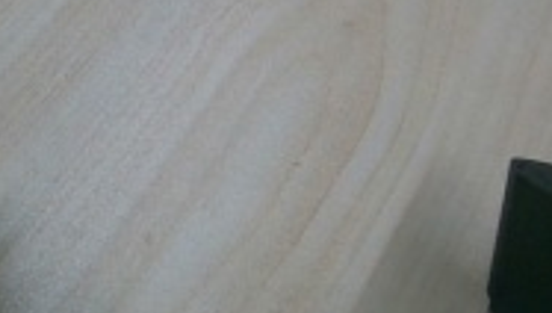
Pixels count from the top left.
Euclidean distance the surface at (417, 22) to the surface at (408, 16): 0.002 meters
spatial distance the surface at (202, 237) to the surface at (293, 134): 0.026 meters
depth order the surface at (408, 16) vs the surface at (202, 237) - farther: The surface at (408, 16)
which farther the surface at (515, 202) or the surface at (252, 196): The surface at (252, 196)
the surface at (417, 22) camera distance: 0.134 meters
viewer distance to the surface at (81, 205): 0.106 meters
lens-to-surface at (293, 134) distance: 0.119 meters
